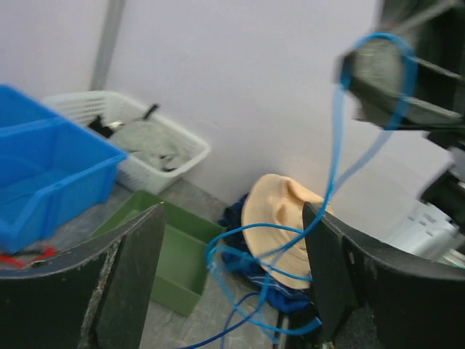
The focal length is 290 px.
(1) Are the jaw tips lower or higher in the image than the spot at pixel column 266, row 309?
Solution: Higher.
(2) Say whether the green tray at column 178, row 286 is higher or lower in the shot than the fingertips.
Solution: Lower.
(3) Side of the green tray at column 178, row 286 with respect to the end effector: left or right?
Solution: Left.
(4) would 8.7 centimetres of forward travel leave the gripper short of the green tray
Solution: No.
